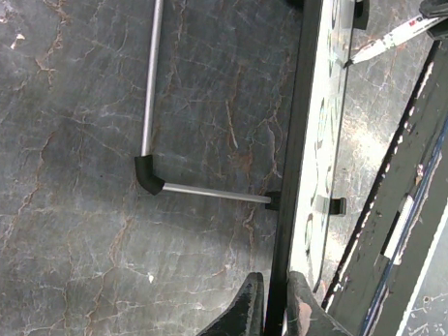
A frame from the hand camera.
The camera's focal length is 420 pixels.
**Question:** Do we move right or left to line up with the marker @ (x=417, y=25)?
**Answer:** Right

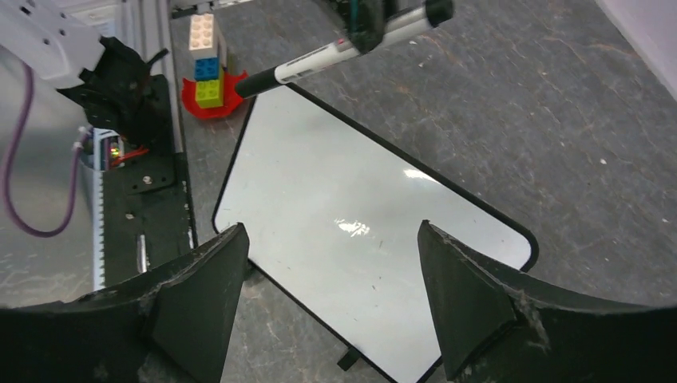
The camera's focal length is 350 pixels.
**Question:** Do we move right or left to line up with the marker @ (x=417, y=20)?
**Answer:** Right

